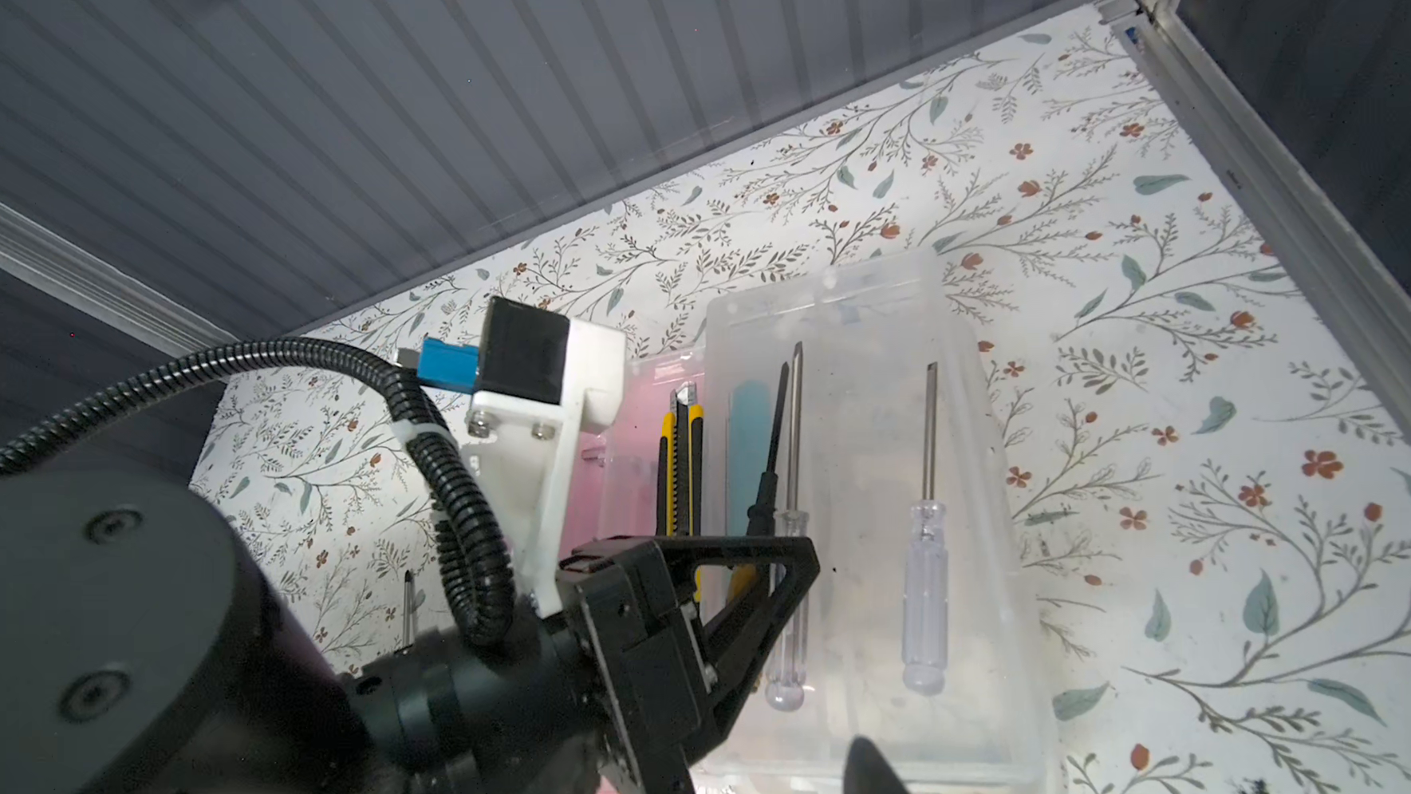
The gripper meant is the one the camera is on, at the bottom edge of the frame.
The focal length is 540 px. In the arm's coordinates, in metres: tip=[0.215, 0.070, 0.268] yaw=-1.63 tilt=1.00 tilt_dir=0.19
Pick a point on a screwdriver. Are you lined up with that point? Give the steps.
Screwdriver: at (924, 632)
Where the gripper would land, going straight down: (872, 765)
Error right in the picture ≈ 0.039 m
Error up in the picture ≈ 0.044 m
Picture right, in the arm's axes = (cos(yaw), sin(yaw)) = (cos(-1.63), sin(-1.63)) = (-0.059, -0.998)
Picture up, in the arm's axes = (-sin(yaw), cos(yaw)) = (0.998, -0.059)
Move = error right × picture right + error up × picture up = 0.039 × (-0.059, -0.998) + 0.044 × (0.998, -0.059) = (0.042, -0.042) m
Goal = tip + move = (0.215, 0.070) + (0.042, -0.042) = (0.257, 0.028) m
Distance to move = √(0.042² + (-0.042)²) = 0.059 m
Lined up (within 0.02 m)? 0.059 ≥ 0.02, so no
